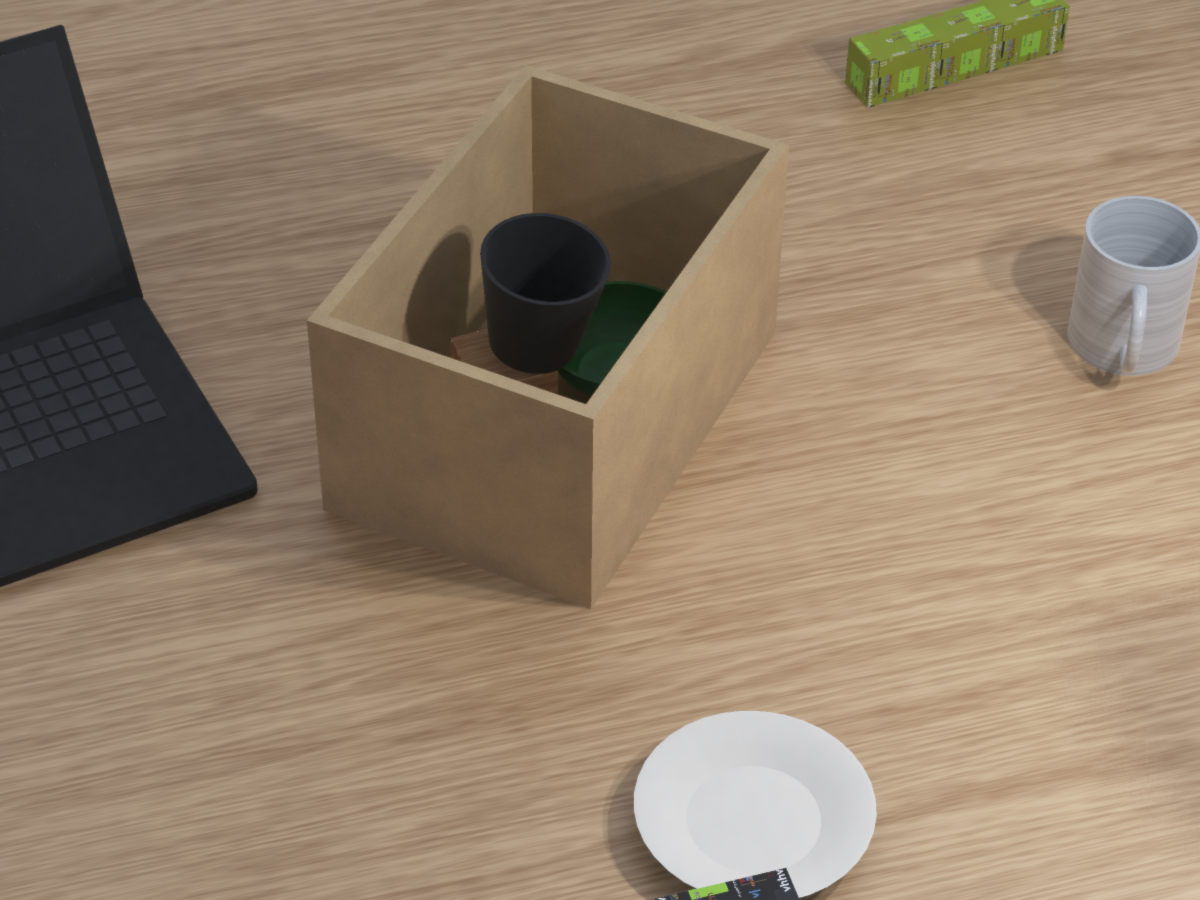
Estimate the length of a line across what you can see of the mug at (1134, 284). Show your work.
Real size ~ 12.6 cm
Endpoints: (1119, 374), (1150, 197)
Size in the image = sqrt((1150 - 1119)**2 + (374 - 197)**2) = 180 px
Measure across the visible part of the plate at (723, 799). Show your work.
Real size ~ 14.5 cm
Endpoints: (634, 792), (875, 811)
Size in the image = sqrt((875 - 634)**2 + (811 - 792)**2) = 242 px
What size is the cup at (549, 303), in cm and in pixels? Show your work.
Real size ~ 10.6 cm
Endpoints: (540, 213), (556, 370)
Size in the image = sqrt((556 - 540)**2 + (370 - 213)**2) = 158 px
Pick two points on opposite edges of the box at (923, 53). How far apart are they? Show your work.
Real size ~ 18.9 cm
Endpoints: (846, 76), (1068, 11)
Size in the image = sqrt((1068 - 846)**2 + (76 - 11)**2) = 231 px
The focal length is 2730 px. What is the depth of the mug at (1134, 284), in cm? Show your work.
Depth = focal length * real size / size in the image = 2730 * 12.6 / 180 = 191.1 cm
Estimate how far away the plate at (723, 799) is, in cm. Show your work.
Depth = focal length * real size / size in the image = 2730 * 14.5 / 242 = 163.6 cm
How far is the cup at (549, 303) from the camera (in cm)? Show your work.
Depth = focal length * real size / size in the image = 2730 * 10.6 / 158 = 183.2 cm
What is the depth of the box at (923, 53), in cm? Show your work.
Depth = focal length * real size / size in the image = 2730 * 18.9 / 231 = 223.4 cm
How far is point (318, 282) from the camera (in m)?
1.998
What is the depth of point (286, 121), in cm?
213.5
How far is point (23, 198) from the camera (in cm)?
192.0
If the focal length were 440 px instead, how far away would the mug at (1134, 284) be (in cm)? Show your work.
Depth = focal length * real size / size in the image = 440 * 12.6 / 180 = 30.8 cm
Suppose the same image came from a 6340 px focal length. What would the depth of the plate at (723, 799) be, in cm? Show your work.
Depth = focal length * real size / size in the image = 6340 * 14.5 / 242 = 379.9 cm
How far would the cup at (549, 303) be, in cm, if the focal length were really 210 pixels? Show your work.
Depth = focal length * real size / size in the image = 210 * 10.6 / 158 = 14.1 cm
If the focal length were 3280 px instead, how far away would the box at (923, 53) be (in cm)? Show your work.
Depth = focal length * real size / size in the image = 3280 * 18.9 / 231 = 268.4 cm
